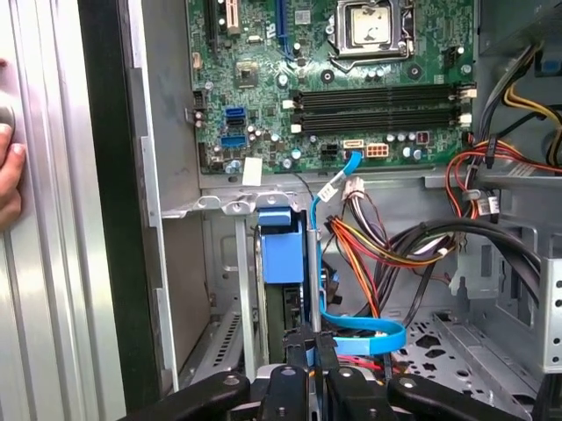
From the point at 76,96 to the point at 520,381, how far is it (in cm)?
44.8

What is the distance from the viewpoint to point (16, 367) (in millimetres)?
378

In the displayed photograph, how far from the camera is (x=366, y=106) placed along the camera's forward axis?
0.996 feet

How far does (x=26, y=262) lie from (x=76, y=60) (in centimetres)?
21.5

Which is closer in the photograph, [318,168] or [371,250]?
[371,250]

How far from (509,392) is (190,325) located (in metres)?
0.230

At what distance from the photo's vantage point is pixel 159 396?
0.596ft

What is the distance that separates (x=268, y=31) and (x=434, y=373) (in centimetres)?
31.1

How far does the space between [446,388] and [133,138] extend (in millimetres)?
163

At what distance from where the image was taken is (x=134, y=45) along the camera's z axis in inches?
6.45

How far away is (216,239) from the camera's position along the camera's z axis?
34.6 centimetres

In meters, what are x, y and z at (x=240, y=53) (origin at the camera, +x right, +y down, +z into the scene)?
(-0.036, -0.144, 0.310)

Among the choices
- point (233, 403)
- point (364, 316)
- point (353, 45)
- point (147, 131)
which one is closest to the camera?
point (233, 403)

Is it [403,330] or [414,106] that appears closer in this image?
[403,330]

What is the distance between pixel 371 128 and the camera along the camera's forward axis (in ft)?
1.003

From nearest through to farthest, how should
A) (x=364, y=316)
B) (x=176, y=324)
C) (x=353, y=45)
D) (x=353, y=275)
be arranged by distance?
(x=176, y=324)
(x=364, y=316)
(x=353, y=45)
(x=353, y=275)

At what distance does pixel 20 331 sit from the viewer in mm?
374

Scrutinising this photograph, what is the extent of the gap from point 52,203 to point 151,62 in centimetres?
21.0

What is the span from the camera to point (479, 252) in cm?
27.7

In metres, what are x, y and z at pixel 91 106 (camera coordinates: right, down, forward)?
(-0.090, -0.051, 0.163)

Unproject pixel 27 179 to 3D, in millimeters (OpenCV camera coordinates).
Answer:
(-260, -36, 353)

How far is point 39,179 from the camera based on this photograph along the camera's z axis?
35.3cm
